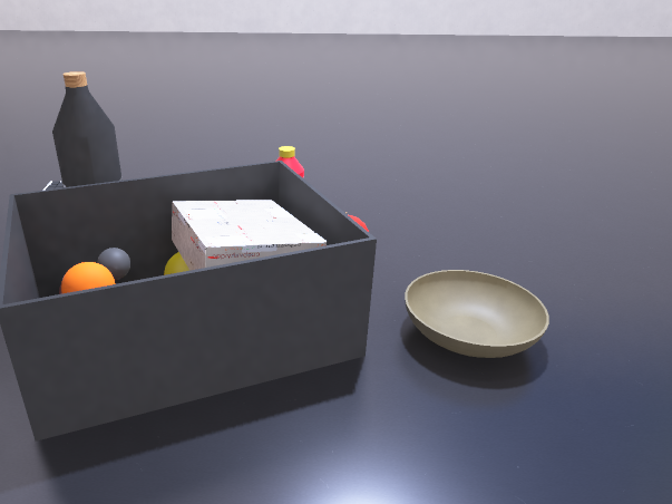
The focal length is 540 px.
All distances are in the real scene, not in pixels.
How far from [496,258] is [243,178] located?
456 millimetres

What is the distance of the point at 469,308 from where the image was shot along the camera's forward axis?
0.817m

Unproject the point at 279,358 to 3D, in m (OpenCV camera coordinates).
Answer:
(-0.069, 0.128, 0.650)

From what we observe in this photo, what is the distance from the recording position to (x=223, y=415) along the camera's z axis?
60.3 centimetres

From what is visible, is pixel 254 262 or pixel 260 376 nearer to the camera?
pixel 254 262

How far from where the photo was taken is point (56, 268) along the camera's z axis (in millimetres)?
770

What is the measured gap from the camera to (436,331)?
2.259 ft

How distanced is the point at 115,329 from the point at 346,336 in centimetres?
28.1

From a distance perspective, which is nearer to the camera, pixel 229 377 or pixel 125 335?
pixel 125 335

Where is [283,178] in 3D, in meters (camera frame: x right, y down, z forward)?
(-0.084, -0.115, 0.858)

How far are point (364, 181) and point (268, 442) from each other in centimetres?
81.0

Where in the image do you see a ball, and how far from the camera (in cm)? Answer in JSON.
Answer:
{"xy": [115, 262], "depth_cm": 73.4}

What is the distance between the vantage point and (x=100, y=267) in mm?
616

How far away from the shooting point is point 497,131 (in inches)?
67.01

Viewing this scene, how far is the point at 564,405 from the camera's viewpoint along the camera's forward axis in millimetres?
659

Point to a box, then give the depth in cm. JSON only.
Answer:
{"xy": [236, 231], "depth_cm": 68.8}

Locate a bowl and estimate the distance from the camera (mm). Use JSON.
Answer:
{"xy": [476, 312], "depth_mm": 811}

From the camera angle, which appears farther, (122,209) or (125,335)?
(122,209)

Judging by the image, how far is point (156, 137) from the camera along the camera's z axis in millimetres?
1535

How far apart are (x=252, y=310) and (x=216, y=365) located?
0.258ft
